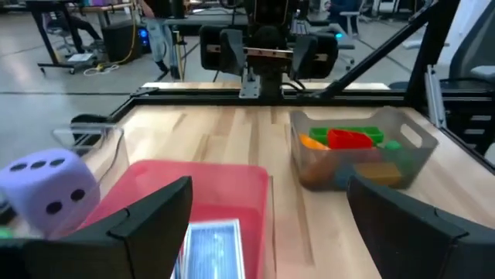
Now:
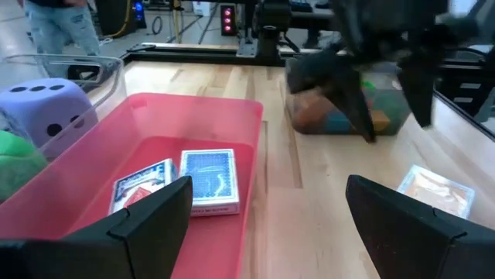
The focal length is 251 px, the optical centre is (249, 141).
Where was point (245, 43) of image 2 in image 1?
[247, 80]
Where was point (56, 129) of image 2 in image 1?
[56, 207]
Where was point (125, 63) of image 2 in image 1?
[129, 109]
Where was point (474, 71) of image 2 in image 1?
[483, 103]
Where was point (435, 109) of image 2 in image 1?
[448, 153]
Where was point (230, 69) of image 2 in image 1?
[233, 111]
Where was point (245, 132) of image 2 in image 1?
[251, 197]
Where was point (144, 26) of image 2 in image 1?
[149, 51]
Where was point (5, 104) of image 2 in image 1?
[5, 186]
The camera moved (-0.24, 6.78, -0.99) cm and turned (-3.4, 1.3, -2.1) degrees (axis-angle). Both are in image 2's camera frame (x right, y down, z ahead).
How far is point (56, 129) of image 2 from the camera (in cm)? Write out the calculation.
Match in image 1: (56, 207)
Lens distortion: small
With the camera's turn undone = (56, 207) rotated by (3.4, -1.3, 2.1) degrees = (47, 185)
Shift in y = 185 − 129 = 56 px
Pixels from centre = 185 − 141 = 44 px
Depth = (focal length × move down − pixels from centre × move ahead) ÷ shift = (251 × 6.78 − 44 × (-0.99)) ÷ 56 = (1701.78 − (-43.56)) ÷ 56 = 1745.34 ÷ 56 = 31.2 cm
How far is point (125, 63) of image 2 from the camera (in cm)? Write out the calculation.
Match in image 1: (129, 109)
Lens distortion: small
With the camera's turn undone = (129, 109) rotated by (3.4, -1.3, 2.1) degrees = (122, 89)
Shift in y = 89 − 63 = 26 px
Pixels from centre = 89 − 141 = -52 px
Depth = (focal length × move down − pixels from centre × move ahead) ÷ shift = (251 × 6.78 − (-52) × (-0.99)) ÷ 26 = (1701.78 − 51.48) ÷ 26 = 1650.3 ÷ 26 = 63.5 cm
